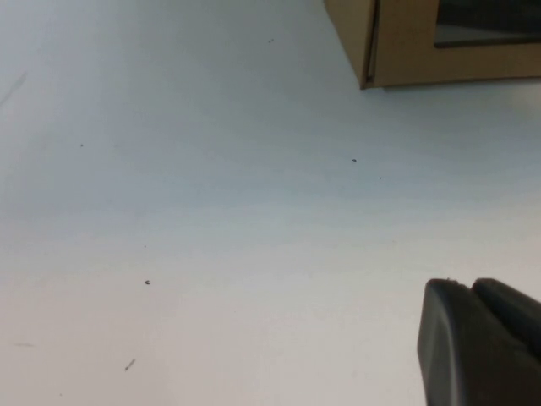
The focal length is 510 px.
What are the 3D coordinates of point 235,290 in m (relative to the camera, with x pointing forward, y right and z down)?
(0.275, -0.016, 0.043)

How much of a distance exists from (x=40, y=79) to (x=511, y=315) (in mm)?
455

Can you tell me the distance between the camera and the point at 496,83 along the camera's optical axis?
432 mm

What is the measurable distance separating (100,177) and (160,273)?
0.10 m

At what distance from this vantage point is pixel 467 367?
80mm

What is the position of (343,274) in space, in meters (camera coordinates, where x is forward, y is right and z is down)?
(0.281, 0.043, 0.036)

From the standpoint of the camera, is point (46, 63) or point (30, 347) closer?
point (30, 347)

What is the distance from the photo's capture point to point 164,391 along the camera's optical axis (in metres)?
0.23

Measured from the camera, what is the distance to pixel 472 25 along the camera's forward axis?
1.302 ft

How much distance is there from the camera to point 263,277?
28.1 centimetres

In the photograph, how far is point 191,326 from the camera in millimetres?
259

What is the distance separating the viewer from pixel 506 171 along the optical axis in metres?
0.35

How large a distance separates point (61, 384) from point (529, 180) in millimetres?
301

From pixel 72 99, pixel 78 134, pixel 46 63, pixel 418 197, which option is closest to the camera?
pixel 418 197

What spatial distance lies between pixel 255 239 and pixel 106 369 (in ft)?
0.35

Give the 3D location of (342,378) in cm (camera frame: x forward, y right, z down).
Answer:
(23.6, 3.6, 7.7)

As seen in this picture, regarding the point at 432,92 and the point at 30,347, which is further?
the point at 432,92

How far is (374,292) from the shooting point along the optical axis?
272 mm

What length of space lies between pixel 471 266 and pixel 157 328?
0.17 meters

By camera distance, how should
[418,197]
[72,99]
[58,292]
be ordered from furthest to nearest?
[72,99] > [418,197] > [58,292]

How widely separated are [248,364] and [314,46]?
0.35 metres

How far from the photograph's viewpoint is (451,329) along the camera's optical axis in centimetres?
9.2

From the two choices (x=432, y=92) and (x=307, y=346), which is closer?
(x=307, y=346)
